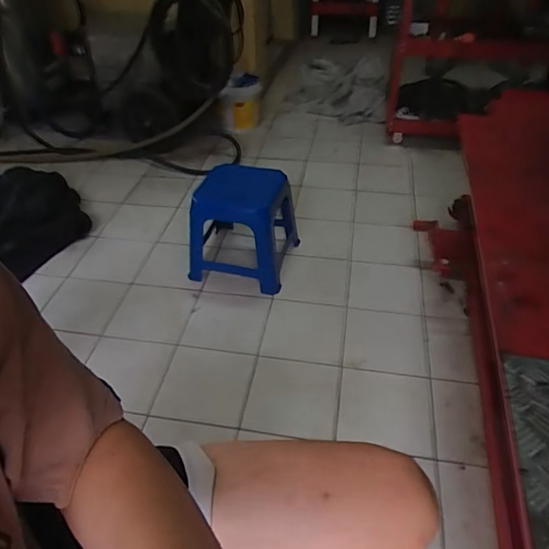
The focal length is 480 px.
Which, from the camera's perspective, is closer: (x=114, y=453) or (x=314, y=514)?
(x=114, y=453)

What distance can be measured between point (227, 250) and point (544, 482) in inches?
42.57

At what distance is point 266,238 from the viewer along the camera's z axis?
1.27 metres

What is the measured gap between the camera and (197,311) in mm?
1270

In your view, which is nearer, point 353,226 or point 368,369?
point 368,369

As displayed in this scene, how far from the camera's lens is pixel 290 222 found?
143.3 centimetres

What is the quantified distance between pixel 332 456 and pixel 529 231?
773 mm

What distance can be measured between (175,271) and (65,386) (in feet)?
3.56

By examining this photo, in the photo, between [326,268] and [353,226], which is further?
[353,226]

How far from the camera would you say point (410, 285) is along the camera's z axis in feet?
4.41

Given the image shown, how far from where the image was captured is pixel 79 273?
1.41 metres

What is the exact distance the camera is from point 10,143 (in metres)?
2.02

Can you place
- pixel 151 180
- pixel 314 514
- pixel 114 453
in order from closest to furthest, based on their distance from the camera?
pixel 114 453 → pixel 314 514 → pixel 151 180

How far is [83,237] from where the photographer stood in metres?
1.51

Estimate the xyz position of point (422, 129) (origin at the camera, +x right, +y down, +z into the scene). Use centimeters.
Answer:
(58.5, -57.1, 189.7)

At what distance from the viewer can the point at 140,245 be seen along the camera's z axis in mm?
1515

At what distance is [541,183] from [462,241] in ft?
0.79

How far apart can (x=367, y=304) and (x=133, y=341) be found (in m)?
0.61

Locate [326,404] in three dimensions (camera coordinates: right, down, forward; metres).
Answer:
(0.117, 0.291, 1.076)

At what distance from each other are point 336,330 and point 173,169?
103.7cm

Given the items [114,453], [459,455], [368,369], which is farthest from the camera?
[368,369]

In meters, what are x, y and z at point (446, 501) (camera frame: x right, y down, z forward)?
(0.323, 0.426, 0.902)

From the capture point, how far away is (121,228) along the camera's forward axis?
1.59 m
